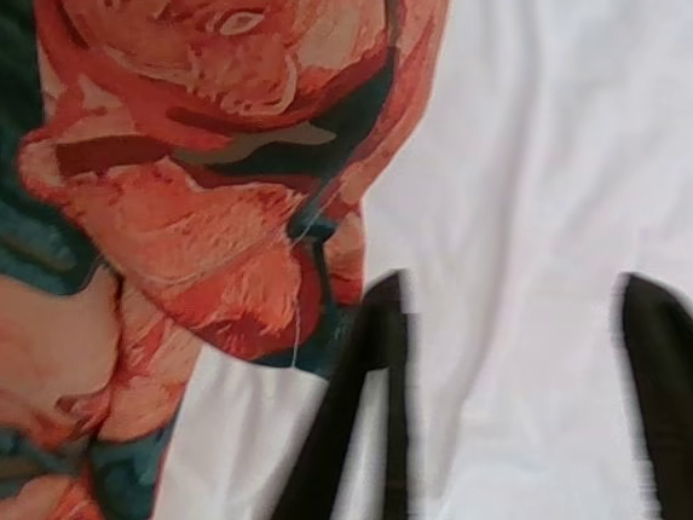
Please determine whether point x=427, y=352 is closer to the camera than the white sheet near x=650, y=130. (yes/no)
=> yes
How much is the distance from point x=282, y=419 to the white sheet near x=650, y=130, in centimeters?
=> roughly 34.1 centimeters
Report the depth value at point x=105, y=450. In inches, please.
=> roughly 16.2 inches
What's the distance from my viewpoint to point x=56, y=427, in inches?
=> roughly 16.2 inches
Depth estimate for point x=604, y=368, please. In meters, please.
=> roughly 0.505 meters
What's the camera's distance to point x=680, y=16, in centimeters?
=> roughly 59.2 centimeters
